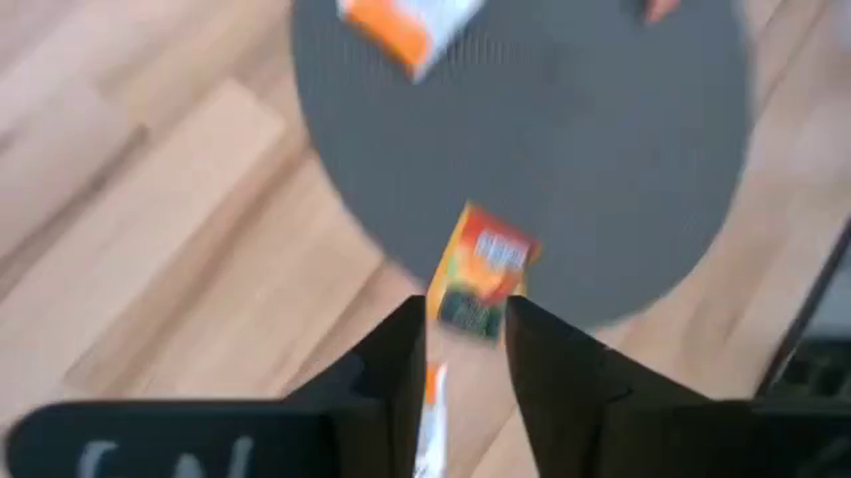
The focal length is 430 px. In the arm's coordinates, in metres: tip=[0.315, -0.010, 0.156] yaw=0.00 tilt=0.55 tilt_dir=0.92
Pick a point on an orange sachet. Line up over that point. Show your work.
Orange sachet: pixel (486, 266)
Going straight down, the gripper lands at: (353, 295)
Error right in the picture ≈ 0.082 m
Error up in the picture ≈ 0.018 m
Picture right, in the arm's axes = (cos(yaw), sin(yaw)) = (cos(0.00), sin(0.00)) = (1.000, 0.000)
Picture up, in the arm's axes = (-sin(yaw), cos(yaw)) = (0.000, 1.000)
Move = error right × picture right + error up × picture up = 0.082 × (1.000, 0.000) + 0.018 × (0.000, 1.000) = (0.082, 0.018) m
New position = tip + move = (0.315, -0.010) + (0.082, 0.018) = (0.397, 0.008) m
Distance to move = √(0.082² + 0.018²) = 0.084 m
Lined up to begin with (within 0.02 m)? 0.084 ≥ 0.02, so no
